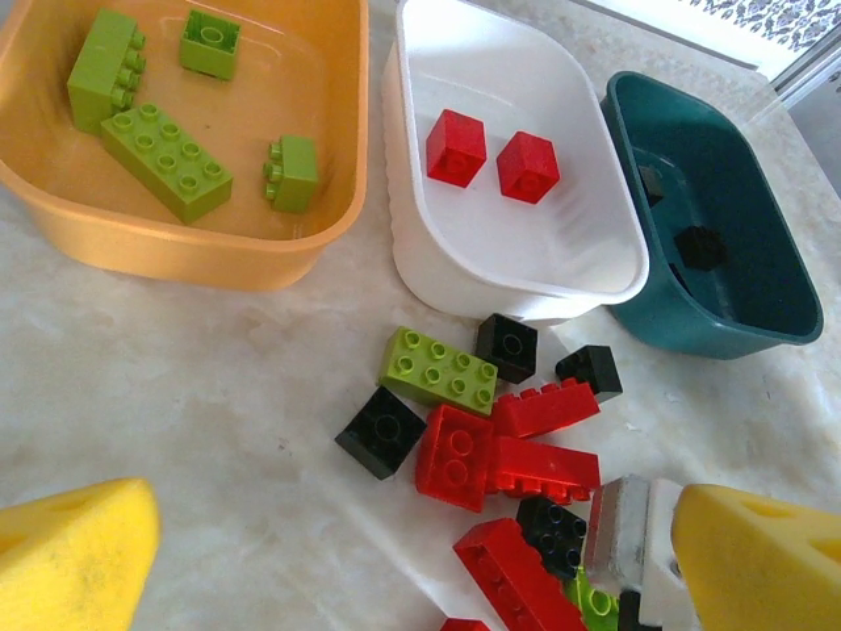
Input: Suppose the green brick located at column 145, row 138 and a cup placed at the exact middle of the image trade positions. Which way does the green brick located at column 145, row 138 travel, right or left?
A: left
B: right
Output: B
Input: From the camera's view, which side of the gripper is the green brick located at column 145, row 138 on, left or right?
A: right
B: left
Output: B
